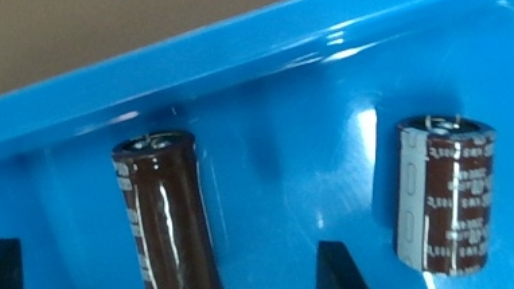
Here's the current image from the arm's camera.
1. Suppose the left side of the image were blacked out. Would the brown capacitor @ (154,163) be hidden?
Yes.
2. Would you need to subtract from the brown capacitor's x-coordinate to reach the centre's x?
No.
